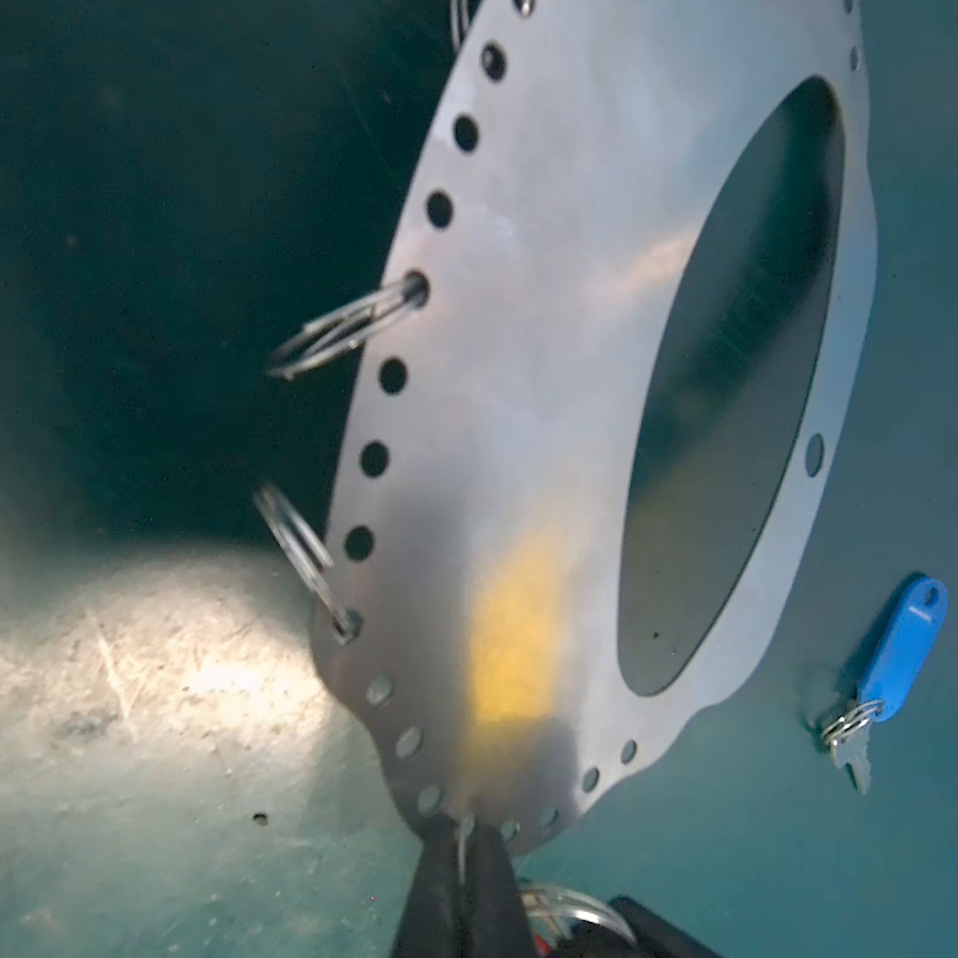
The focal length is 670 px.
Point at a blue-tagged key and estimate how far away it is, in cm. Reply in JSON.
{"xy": [915, 624], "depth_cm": 22.1}
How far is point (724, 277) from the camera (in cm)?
14.2
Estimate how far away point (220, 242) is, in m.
0.10
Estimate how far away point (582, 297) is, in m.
0.12
